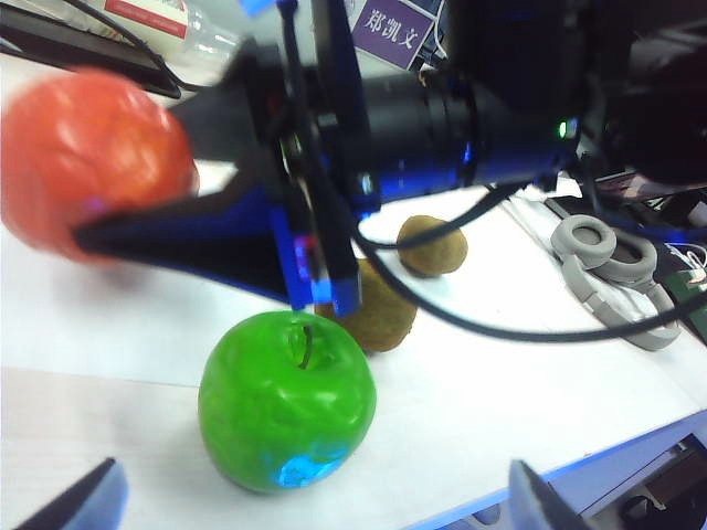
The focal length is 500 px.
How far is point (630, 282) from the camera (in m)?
0.682
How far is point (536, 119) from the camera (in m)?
0.203
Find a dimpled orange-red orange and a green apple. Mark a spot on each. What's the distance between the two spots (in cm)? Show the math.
Dimpled orange-red orange: at (92, 149), depth ~ 17.5 cm
Green apple: at (288, 391), depth ~ 20.6 cm
Gap in the image plane ~ 11.2 cm
Depth gap = 20.6 - 17.5 = 3.1 cm
Distance = sqrt(gap in the image plane**2 + depth gap**2) = sqrt(11.2**2 + 3.1**2) = 11.6 cm
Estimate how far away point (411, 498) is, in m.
0.279
